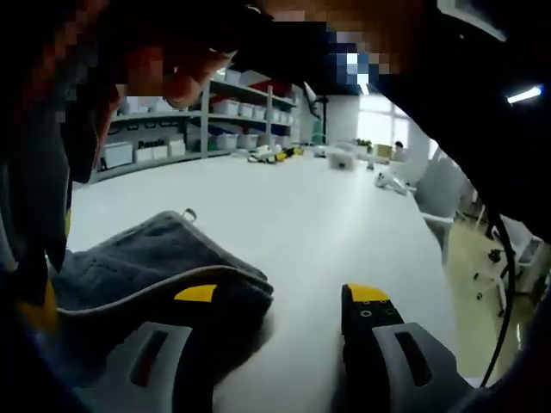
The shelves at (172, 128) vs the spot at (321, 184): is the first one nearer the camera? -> No
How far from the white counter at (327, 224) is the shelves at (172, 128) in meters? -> 2.89
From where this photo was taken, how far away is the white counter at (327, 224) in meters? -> 0.28
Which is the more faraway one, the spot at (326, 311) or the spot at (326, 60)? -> spot at (326, 60)
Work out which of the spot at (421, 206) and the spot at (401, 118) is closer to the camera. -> spot at (421, 206)
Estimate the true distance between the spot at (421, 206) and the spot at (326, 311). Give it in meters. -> 0.93
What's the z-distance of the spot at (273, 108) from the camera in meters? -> 3.71
